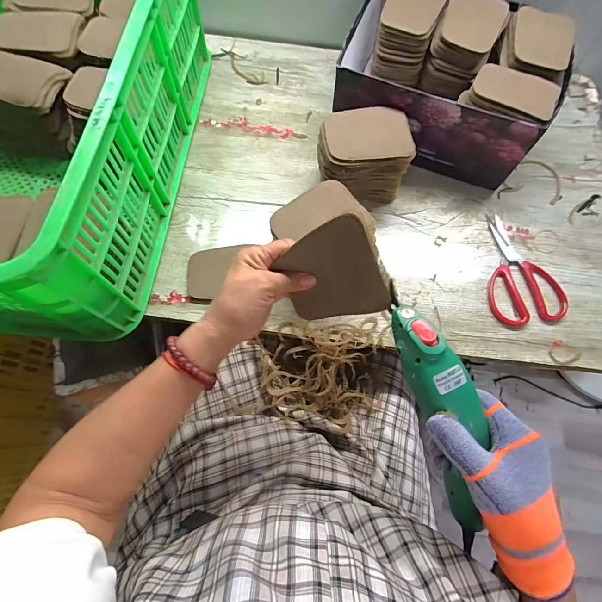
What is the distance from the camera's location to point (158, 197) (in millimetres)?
490

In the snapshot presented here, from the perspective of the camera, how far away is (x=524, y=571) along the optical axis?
21.8 cm

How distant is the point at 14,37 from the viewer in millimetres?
530

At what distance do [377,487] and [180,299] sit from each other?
38.1 centimetres

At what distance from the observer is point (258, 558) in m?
0.212

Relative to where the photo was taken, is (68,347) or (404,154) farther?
(68,347)

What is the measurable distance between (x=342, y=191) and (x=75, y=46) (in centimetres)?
46.5

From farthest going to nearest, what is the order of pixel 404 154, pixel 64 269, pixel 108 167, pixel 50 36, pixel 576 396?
pixel 576 396 > pixel 50 36 > pixel 404 154 > pixel 108 167 > pixel 64 269

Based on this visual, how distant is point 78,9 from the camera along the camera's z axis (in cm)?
57.0

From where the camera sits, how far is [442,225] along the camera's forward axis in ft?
1.780

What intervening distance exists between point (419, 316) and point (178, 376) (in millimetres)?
217

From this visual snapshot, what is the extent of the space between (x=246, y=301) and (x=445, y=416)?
19.1cm

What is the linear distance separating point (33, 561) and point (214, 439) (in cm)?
23.2

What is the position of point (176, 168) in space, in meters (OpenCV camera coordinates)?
(-0.204, -0.215, 0.564)

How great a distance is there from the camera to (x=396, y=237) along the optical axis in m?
0.533

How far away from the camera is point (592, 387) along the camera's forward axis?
3.306ft

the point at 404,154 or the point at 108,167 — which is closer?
the point at 108,167

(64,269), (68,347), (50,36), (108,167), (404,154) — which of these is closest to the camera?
(64,269)

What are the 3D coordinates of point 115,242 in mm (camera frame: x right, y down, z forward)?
(-222, -69, 408)

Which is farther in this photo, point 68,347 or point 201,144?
point 68,347

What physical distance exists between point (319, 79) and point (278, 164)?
0.754 ft

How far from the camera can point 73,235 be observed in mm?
312

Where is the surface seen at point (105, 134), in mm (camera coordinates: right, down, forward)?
(-193, -163, 346)
